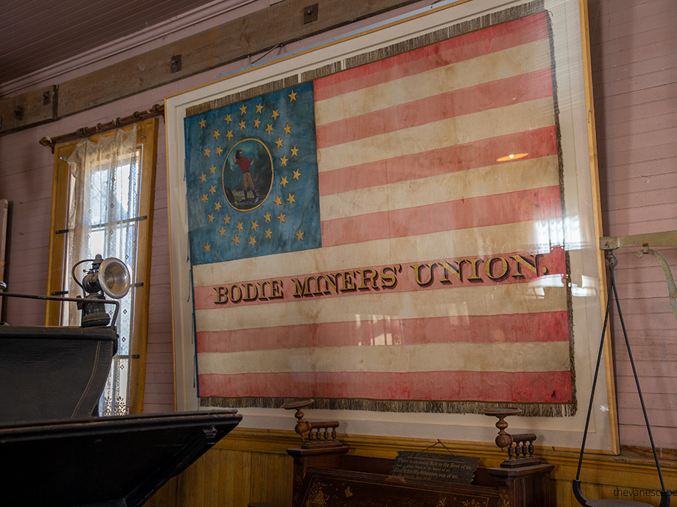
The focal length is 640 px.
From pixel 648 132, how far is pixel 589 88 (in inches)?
12.2

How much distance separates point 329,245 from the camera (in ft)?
11.5

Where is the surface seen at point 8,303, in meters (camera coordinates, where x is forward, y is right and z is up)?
(5.36, -2.75, -0.42)

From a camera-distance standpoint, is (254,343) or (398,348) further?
(254,343)

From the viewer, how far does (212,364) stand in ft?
13.0

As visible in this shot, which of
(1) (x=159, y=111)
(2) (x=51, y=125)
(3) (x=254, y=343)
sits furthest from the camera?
(2) (x=51, y=125)

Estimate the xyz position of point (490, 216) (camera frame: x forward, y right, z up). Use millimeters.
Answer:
(2965, 698, 172)

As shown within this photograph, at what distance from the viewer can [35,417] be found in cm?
225

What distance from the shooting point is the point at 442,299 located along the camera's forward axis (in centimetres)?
307

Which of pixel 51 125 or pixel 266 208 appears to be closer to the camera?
pixel 266 208

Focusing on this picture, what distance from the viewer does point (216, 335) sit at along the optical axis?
13.0 ft

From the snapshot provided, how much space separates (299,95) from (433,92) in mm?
877

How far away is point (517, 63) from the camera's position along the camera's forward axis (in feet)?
9.66

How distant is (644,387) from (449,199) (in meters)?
1.17

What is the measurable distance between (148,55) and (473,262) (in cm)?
306

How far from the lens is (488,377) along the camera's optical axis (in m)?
2.91

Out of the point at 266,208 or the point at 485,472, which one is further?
the point at 266,208

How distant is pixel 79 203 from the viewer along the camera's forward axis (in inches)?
192

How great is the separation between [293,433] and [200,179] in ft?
5.55

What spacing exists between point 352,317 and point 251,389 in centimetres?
86

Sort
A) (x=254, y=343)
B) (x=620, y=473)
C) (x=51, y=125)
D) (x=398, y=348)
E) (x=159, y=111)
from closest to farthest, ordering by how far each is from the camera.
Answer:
(x=620, y=473) → (x=398, y=348) → (x=254, y=343) → (x=159, y=111) → (x=51, y=125)

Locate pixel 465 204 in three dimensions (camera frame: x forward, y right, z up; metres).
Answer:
(3.04, 0.60, 0.23)

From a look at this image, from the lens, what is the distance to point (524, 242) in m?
2.86
